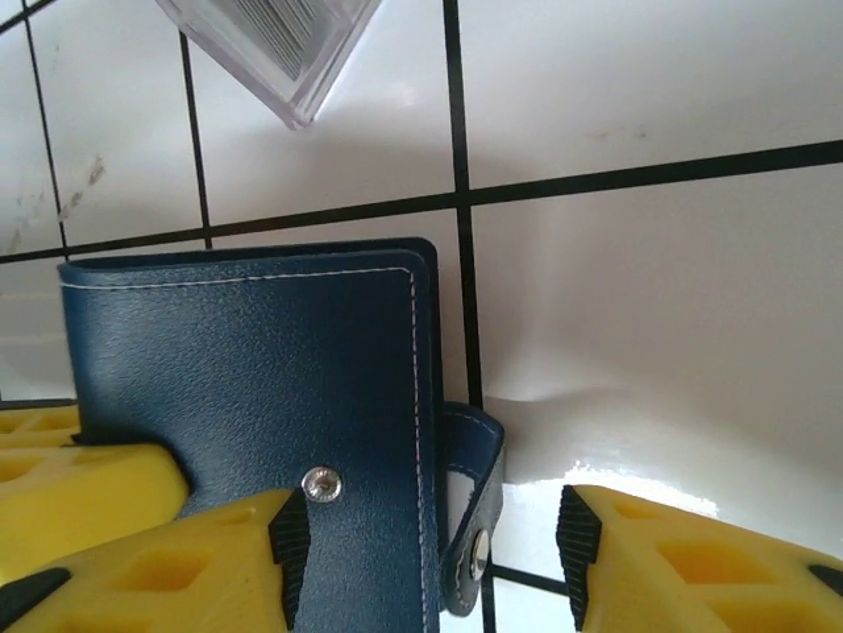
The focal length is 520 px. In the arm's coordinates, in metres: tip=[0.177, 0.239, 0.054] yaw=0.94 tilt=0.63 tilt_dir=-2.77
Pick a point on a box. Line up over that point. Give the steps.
Box: at (283, 60)
Spot straight below the gripper: (526, 435)
Offset right in the picture ≈ -0.057 m
Offset up in the picture ≈ 0.096 m
Picture right, in the arm's axes = (cos(yaw), sin(yaw)) = (cos(0.94), sin(0.94)) = (0.590, 0.808)
Picture up, in the arm's axes = (-sin(yaw), cos(yaw)) = (-0.808, 0.590)
Move = offset right × picture right + offset up × picture up = -0.057 × (0.590, 0.808) + 0.096 × (-0.808, 0.590) = (-0.111, 0.011) m
Goal = tip + move = (0.177, 0.239) + (-0.111, 0.011) = (0.066, 0.250) m
Distance to move = √((-0.111)² + 0.011²) = 0.112 m
Already lined up (within 0.02 m)? 0.112 ≥ 0.02, so no
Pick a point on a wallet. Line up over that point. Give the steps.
Wallet: at (250, 383)
Spot straight below the gripper: (526, 435)
Offset right in the picture ≈ -0.040 m
Offset up in the picture ≈ 0.021 m
Picture right, in the arm's axes = (cos(yaw), sin(yaw)) = (cos(0.94), sin(0.94)) = (0.590, 0.808)
Picture up, in the arm's axes = (-sin(yaw), cos(yaw)) = (-0.808, 0.590)
Move = offset right × picture right + offset up × picture up = -0.040 × (0.590, 0.808) + 0.021 × (-0.808, 0.590) = (-0.041, -0.020) m
Goal = tip + move = (0.177, 0.239) + (-0.041, -0.020) = (0.136, 0.219) m
Distance to move = √((-0.041)² + (-0.020)²) = 0.046 m
Already lined up (within 0.02 m)? 0.046 ≥ 0.02, so no
